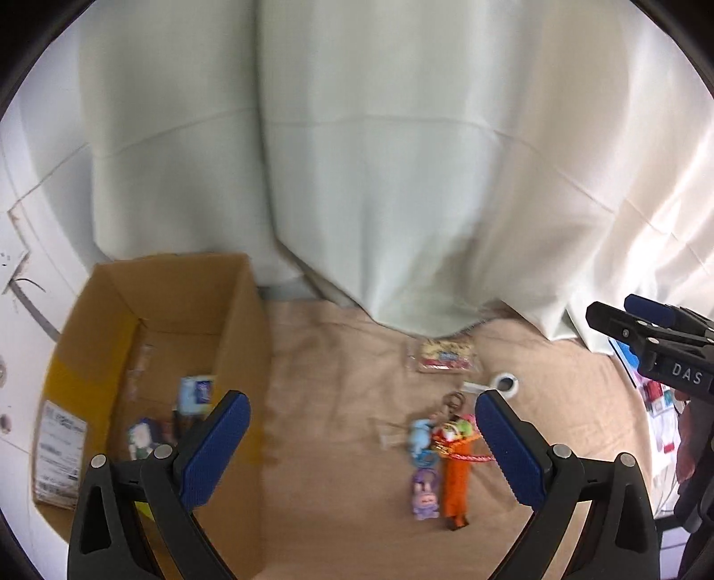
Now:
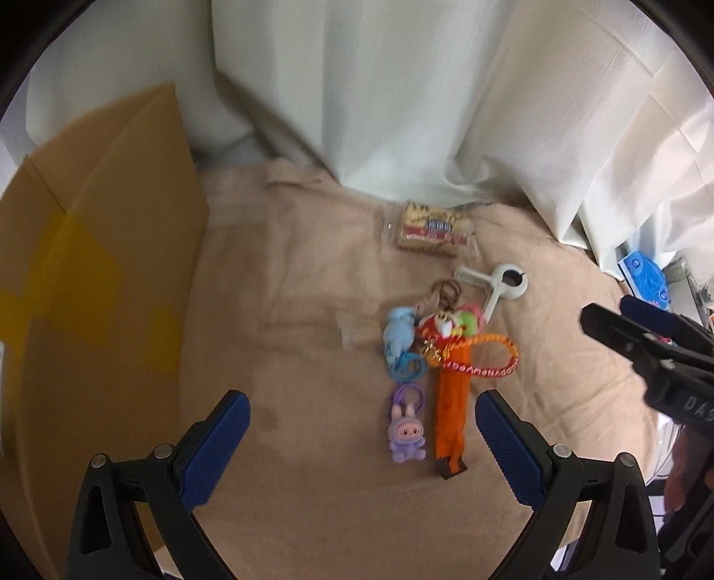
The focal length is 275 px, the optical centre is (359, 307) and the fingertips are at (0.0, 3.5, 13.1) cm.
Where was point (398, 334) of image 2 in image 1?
[419, 438]
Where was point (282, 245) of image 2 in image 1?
[333, 372]
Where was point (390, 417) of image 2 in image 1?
[414, 491]
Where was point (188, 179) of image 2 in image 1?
[259, 319]
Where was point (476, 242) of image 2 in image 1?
[478, 360]
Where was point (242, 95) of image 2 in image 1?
[298, 258]
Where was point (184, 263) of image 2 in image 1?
[262, 387]
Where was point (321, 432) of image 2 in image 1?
[363, 502]
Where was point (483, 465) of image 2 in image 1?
[481, 521]
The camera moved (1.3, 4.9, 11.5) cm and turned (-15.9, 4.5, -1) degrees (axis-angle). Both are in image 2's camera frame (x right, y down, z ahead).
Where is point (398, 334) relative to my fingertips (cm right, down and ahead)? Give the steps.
Match in image 1: (419, 438)
Lens distortion: too large to triangulate
Depth: about 23.4 cm
Right of the camera = (x - centre x) * depth / focal length = (398 - 359) * 23.4 / 275 = 3.3 cm
Down from the camera = (y - centre y) * depth / focal length = (334 - 307) * 23.4 / 275 = 2.3 cm
Offset = (right, down, depth) - fingertips = (3.3, 2.3, 23.4) - (0.0, 3.5, 13.1) = (3.3, -1.2, 10.3) cm
Between the fingers? no
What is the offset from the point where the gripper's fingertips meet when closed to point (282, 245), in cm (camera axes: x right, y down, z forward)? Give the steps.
Match in image 1: (333, 372)
Lens distortion: too large to triangulate
Depth: about 26.8 cm
Right of the camera: about -7.9 cm
Down from the camera: about -6.4 cm
Offset = (right, down, depth) - fingertips = (-7.9, -6.4, 26.8) - (0.0, 3.5, 13.1) = (-7.9, -9.9, 13.7) cm
Between the fingers? no
